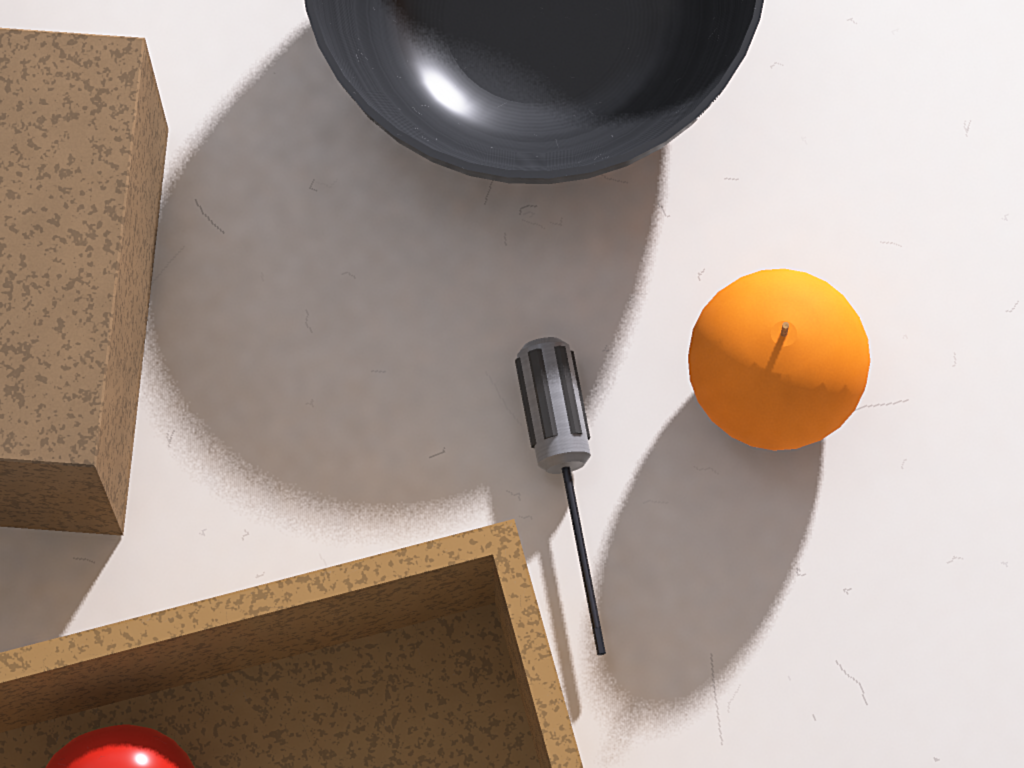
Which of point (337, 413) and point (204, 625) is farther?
point (337, 413)

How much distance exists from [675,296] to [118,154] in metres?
0.23

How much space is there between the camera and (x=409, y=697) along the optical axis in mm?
1413

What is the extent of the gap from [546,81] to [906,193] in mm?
147

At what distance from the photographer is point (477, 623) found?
55.97 inches

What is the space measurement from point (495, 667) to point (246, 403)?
141 mm

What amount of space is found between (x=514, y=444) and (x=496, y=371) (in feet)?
0.10

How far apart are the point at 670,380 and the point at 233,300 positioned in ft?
0.56

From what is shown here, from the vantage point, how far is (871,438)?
1.45 metres

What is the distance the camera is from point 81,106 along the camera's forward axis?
1.39 metres

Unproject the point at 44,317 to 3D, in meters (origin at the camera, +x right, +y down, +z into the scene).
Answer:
(-0.168, -0.024, 1.362)

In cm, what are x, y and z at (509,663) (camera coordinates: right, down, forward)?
(-0.1, 10.4, 141.7)

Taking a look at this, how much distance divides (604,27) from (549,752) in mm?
313

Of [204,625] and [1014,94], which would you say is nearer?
[204,625]

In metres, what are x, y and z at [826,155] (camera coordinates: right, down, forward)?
(0.122, -0.089, 1.479)

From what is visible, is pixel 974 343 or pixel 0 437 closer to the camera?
pixel 0 437

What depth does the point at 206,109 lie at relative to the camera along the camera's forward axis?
1.49 meters

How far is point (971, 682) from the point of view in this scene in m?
1.42

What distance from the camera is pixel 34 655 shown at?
1.34 m

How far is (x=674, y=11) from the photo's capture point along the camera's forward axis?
148.6 centimetres

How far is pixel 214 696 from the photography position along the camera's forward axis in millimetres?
1414
